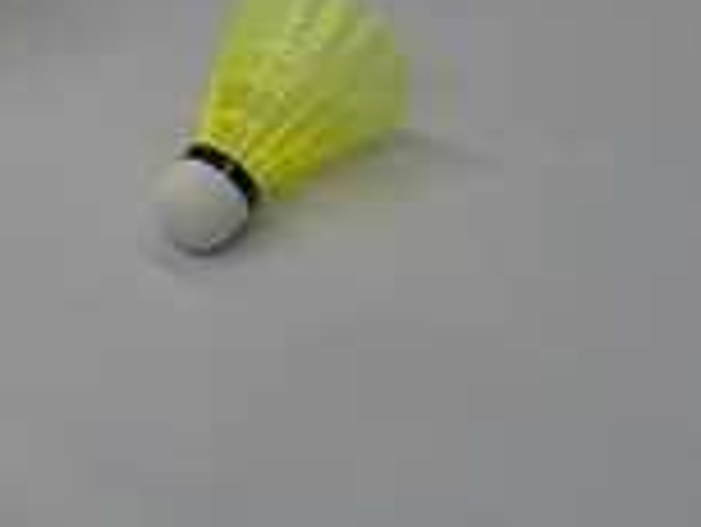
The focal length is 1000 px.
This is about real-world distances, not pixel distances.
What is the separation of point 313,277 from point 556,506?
0.09 m

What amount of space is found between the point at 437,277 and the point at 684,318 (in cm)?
6.2

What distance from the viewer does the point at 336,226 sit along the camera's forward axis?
29.8 centimetres

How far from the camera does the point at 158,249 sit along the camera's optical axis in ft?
0.95

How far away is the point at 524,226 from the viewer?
29.4cm

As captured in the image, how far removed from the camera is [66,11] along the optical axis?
415 mm

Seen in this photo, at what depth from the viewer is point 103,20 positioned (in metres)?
0.41

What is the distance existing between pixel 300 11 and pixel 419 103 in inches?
2.86

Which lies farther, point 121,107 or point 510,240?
point 121,107

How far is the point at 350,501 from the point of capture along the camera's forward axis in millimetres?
220

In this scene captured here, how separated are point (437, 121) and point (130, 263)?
0.385 ft

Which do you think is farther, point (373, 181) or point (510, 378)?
point (373, 181)

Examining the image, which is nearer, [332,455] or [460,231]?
[332,455]

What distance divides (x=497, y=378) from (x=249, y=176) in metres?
0.09

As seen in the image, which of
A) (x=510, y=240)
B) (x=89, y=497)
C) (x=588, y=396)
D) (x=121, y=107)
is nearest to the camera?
(x=89, y=497)

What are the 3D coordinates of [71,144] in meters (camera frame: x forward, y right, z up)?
(0.337, -0.097, 0.041)

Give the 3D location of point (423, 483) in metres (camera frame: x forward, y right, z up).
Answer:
(0.223, 0.016, -0.049)

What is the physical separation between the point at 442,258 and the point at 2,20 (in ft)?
0.78

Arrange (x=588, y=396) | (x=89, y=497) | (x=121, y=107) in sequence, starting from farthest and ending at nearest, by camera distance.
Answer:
(x=121, y=107), (x=588, y=396), (x=89, y=497)

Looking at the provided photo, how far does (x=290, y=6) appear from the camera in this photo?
29.3 cm

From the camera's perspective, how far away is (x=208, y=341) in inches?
10.24

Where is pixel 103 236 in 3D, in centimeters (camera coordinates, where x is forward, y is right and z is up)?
(29.7, -7.5, 0.8)

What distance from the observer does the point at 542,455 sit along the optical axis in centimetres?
22.9
